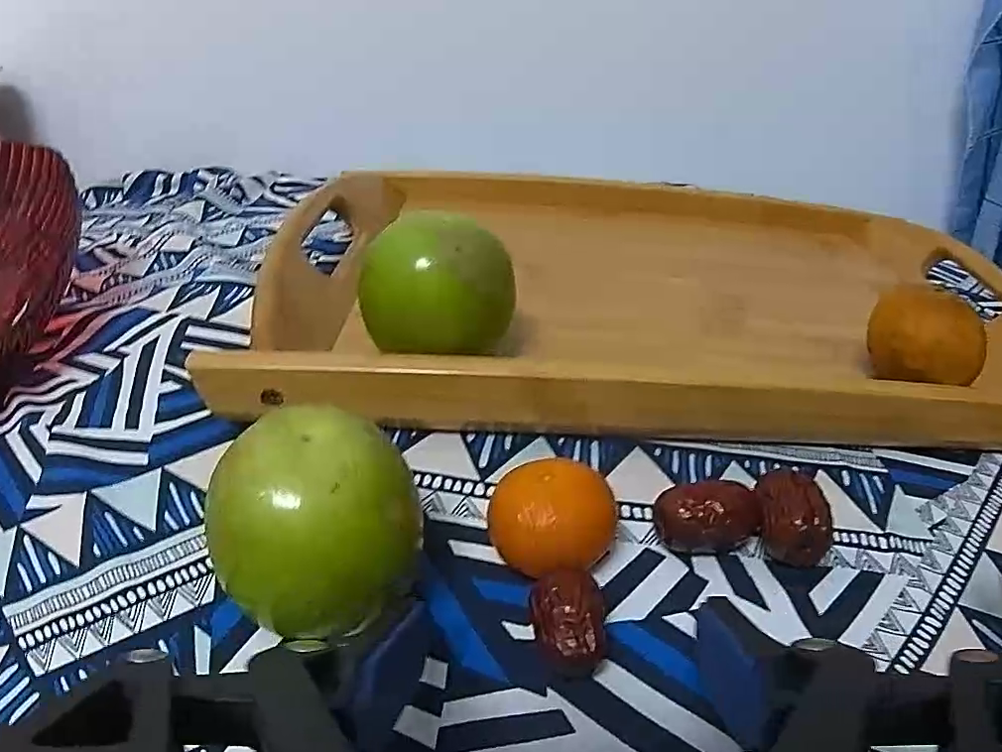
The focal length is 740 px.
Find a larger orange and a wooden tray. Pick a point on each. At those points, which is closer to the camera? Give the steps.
Larger orange: pixel (552, 510), depth ≈ 19.1 cm
Wooden tray: pixel (668, 309), depth ≈ 32.9 cm
Depths: 19.1 < 32.9
Answer: larger orange
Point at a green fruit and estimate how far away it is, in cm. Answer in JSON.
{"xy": [314, 515], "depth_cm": 15.4}
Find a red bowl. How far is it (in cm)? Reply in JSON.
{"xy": [1, 201], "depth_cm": 30.4}
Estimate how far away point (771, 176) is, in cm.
66.3
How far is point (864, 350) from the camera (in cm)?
31.5
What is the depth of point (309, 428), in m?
0.165
